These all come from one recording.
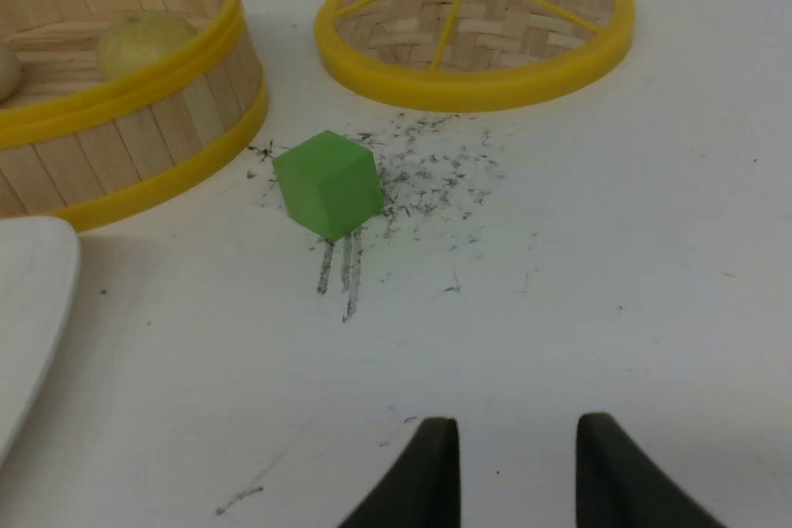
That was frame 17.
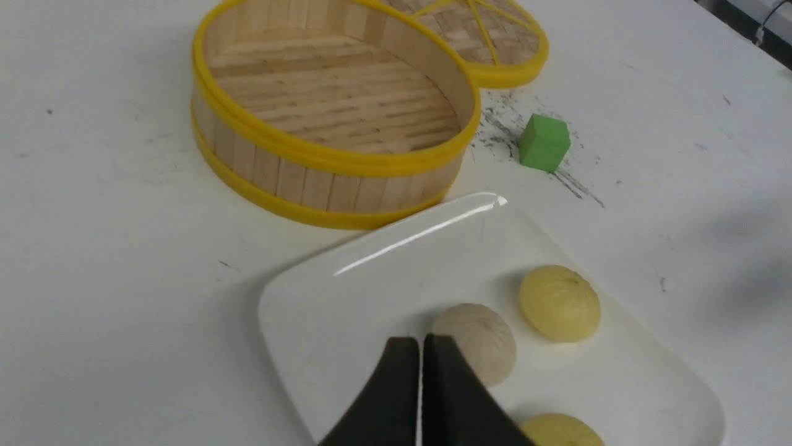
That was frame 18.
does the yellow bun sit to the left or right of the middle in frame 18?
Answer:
right
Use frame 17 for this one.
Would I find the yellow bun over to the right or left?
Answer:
left
